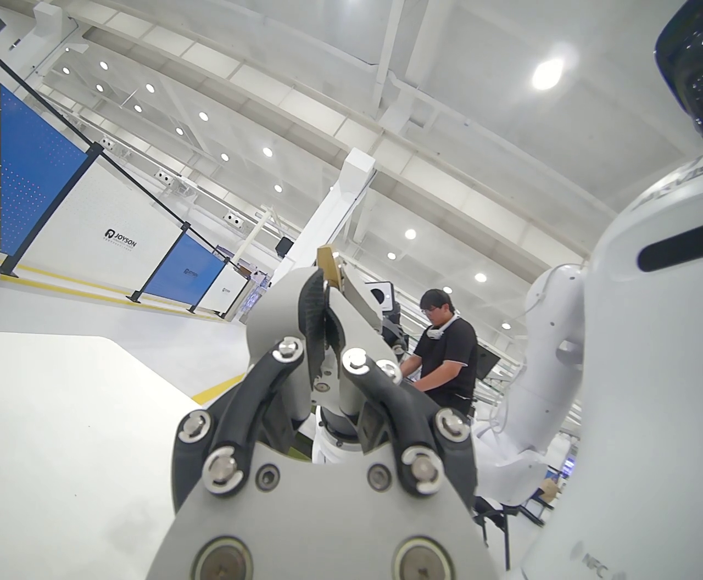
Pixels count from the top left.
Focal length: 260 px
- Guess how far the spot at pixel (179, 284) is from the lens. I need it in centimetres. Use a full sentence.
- In this image, the depth of the spot at pixel (179, 284) is roughly 372.5 cm.
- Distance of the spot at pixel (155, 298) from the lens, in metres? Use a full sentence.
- The camera is separated from the spot at pixel (155, 298) by 3.609 m.
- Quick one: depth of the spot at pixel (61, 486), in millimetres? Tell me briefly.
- The spot at pixel (61, 486) sits 244 mm from the camera.
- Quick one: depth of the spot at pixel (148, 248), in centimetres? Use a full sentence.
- The range from the camera to the spot at pixel (148, 248) is 287.5 cm.
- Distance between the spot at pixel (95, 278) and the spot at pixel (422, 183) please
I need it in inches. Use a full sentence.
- The distance separating the spot at pixel (95, 278) and the spot at pixel (422, 183) is roughly 165.4 in.
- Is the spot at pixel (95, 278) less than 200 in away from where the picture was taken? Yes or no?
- Yes.
